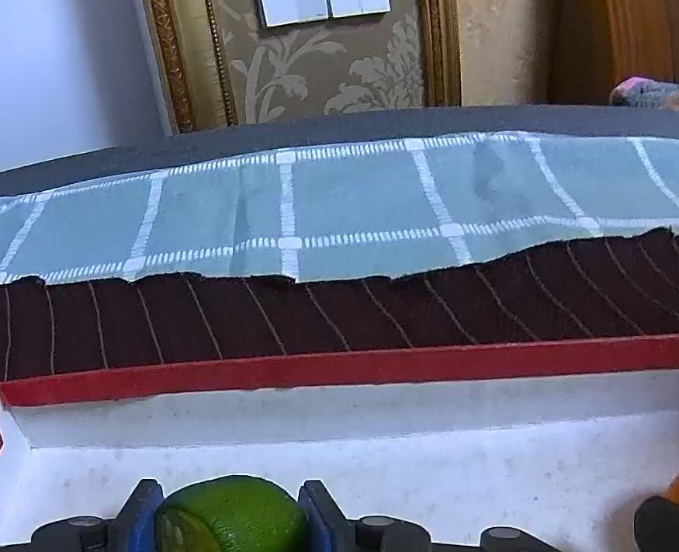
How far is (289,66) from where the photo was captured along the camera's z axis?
70.6cm

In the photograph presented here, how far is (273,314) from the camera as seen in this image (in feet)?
0.856

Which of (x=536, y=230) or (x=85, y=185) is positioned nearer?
(x=536, y=230)

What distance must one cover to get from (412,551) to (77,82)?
761 millimetres

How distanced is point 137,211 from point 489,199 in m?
0.225

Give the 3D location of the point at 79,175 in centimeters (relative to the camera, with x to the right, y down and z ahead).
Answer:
(-20.6, -8.7, 43.2)

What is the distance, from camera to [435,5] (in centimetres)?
73.7

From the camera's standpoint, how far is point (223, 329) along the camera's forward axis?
0.254 metres

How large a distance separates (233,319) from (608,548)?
0.183 meters

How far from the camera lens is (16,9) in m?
0.607

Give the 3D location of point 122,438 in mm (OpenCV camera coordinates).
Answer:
(-77, 58, 191)

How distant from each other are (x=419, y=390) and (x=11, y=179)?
42.7 centimetres

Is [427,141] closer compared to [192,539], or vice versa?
[192,539]

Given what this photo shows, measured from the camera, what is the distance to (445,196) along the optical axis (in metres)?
0.360

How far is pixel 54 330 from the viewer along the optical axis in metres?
0.263

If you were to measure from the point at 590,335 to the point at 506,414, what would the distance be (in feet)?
0.241

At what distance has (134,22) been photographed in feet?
2.228

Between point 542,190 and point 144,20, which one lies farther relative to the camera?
point 144,20

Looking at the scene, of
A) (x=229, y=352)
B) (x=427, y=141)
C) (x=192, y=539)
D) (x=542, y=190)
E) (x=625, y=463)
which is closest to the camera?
(x=192, y=539)

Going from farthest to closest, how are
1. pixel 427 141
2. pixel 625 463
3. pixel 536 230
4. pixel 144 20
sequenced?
pixel 144 20, pixel 427 141, pixel 536 230, pixel 625 463

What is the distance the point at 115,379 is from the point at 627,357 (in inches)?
7.14

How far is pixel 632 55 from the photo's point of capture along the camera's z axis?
0.801 m

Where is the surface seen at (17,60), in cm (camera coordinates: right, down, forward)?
(-40.2, -29.8, 63.9)
